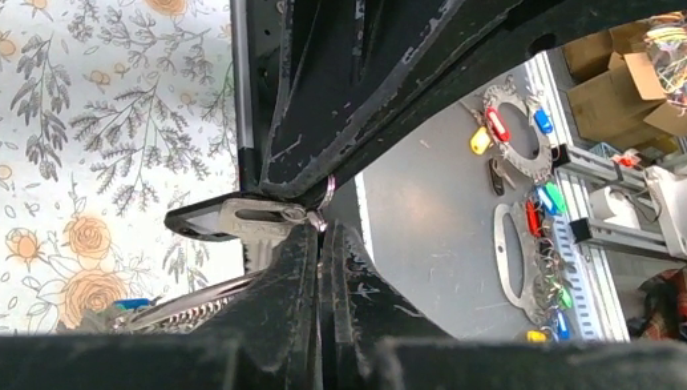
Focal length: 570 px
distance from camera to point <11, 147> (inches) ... 14.0
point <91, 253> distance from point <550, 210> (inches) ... 23.1
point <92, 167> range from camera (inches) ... 15.2
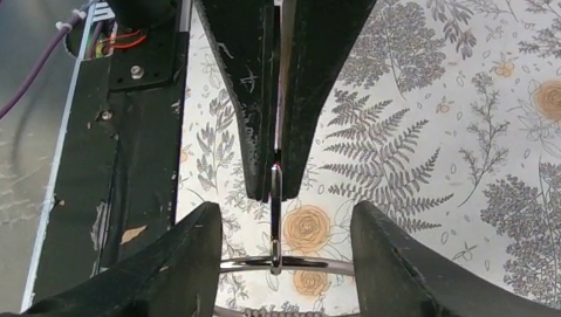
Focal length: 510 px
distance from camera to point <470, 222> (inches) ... 15.3
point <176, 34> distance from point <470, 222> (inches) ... 13.8
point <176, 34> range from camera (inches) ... 21.3
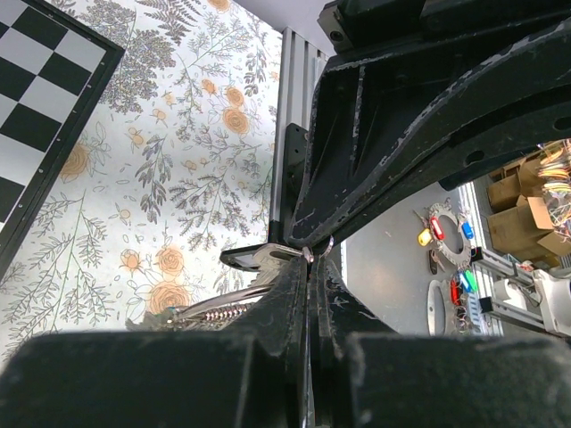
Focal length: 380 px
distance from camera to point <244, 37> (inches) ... 23.8
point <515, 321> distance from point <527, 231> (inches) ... 88.7
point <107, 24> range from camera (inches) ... 18.2
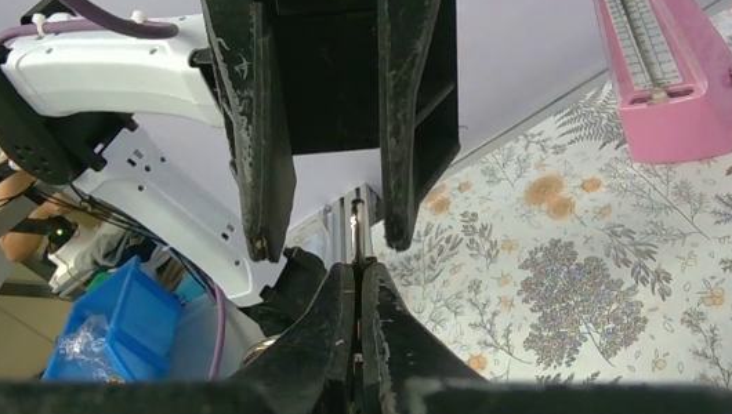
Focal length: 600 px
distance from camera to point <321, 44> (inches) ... 8.0
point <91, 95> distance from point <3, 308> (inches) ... 100.1
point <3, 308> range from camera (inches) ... 98.8
